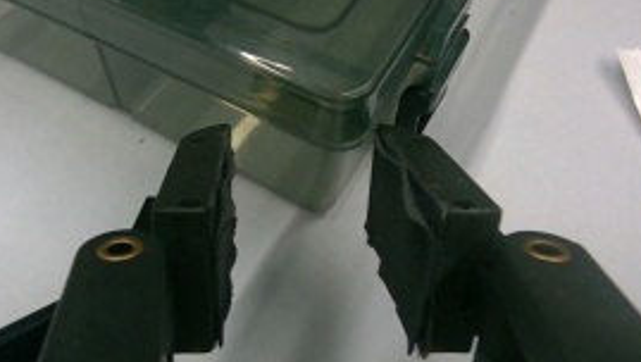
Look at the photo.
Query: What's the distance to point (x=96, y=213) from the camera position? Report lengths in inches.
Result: 4.9 inches.
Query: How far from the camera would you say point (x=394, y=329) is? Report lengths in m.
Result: 0.115 metres.
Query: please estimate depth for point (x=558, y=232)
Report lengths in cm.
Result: 13.3 centimetres.
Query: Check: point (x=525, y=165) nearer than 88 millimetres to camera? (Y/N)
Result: N.
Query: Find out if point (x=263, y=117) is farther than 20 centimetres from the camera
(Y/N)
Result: N.
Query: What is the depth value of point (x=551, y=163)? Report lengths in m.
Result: 0.145 metres.
